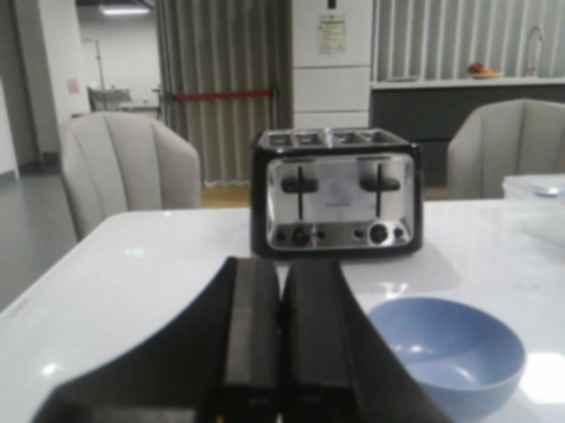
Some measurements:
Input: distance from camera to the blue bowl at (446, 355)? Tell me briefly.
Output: 422 mm.
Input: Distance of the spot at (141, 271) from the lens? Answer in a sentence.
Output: The camera is 648 mm from the spot at (141, 271).
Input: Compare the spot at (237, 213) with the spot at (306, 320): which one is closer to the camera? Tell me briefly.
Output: The spot at (306, 320), it seems.
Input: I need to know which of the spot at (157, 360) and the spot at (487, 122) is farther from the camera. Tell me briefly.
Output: Looks like the spot at (487, 122).
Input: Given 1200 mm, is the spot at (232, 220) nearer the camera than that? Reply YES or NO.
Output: YES
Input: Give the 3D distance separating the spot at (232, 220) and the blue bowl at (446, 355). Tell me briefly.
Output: Around 526 mm, point to point.
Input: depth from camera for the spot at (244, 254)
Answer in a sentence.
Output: It's about 704 mm away.
